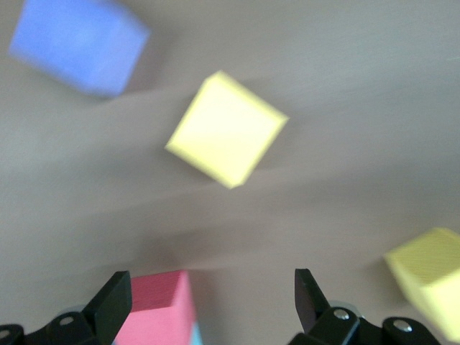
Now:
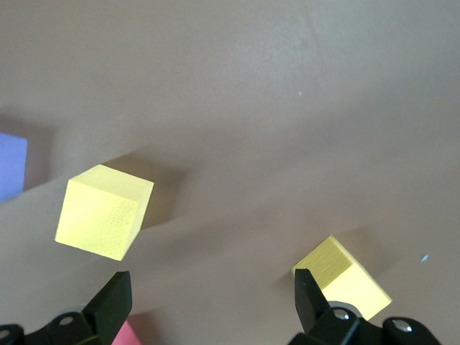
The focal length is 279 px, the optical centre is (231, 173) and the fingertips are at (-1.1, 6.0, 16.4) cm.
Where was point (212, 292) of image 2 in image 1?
[292, 262]
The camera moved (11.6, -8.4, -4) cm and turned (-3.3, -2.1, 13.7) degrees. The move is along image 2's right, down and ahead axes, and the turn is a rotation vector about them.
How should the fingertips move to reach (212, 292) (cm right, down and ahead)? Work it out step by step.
Same point in image 1: (292, 262)
Lens distortion: small
Without the rotation = (292, 262) rotated by (3.3, 2.1, -13.7) degrees = (319, 228)
Parallax in x = 319 - 212 = 107 px
Pixels from centre = 319 - 231 = 88 px
Depth = (focal length × move right - pixels from centre × move ahead) / parallax = (279 × 11.6 - 88 × (-4)) / 107 = (3236.4 - (-352)) / 107 = 3588.4 / 107 = 33.5 cm
Right of the camera = (x - centre x) × depth / focal length = (212 - 231) × 33.5 / 279 = -2.3 cm
Down from the camera = (y - centre y) × depth / focal length = (292 - 173) × 33.5 / 279 = 14.3 cm
From the fingertips = (right, down, depth) - fingertips = (-2.3, 14.3, 33.5) - (-1.1, 6.0, 16.4) = (-1.2, 8.3, 17.1) cm
Between the fingers? no
